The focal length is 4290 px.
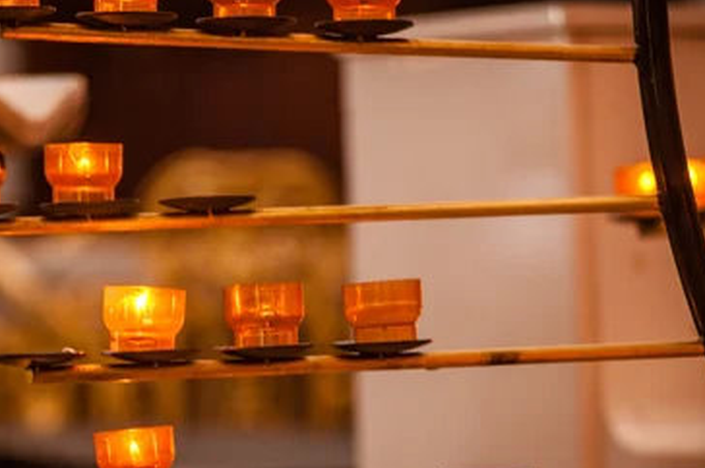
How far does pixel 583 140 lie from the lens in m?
6.34

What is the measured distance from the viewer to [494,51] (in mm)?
4295

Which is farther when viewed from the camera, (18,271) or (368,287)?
(18,271)

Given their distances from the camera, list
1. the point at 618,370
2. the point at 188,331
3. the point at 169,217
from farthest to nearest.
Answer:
the point at 188,331, the point at 618,370, the point at 169,217

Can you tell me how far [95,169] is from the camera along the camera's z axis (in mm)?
4181

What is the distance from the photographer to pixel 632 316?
6363 mm

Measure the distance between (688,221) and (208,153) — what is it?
640cm

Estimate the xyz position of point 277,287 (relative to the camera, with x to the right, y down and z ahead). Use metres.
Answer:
(-0.07, 0.05, 4.25)

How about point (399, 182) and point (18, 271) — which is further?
point (18, 271)

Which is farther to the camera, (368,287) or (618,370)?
(618,370)

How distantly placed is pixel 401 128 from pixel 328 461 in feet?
6.98

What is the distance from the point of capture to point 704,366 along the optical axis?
643 cm

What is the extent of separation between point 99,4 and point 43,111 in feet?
4.64

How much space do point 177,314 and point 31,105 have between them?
4.61 ft

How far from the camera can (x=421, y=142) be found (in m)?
6.57

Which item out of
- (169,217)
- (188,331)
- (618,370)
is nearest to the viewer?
(169,217)

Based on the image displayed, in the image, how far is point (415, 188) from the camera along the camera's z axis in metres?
6.57

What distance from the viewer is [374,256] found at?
6.62 metres

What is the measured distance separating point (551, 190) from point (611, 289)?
171 millimetres

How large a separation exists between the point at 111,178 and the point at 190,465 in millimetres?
4364

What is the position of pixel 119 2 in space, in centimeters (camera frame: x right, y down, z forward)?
(-23, -22, 416)

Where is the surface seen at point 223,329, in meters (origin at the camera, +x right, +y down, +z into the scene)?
(-0.31, 0.23, 10.24)

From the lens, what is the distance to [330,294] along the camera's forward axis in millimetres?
10109
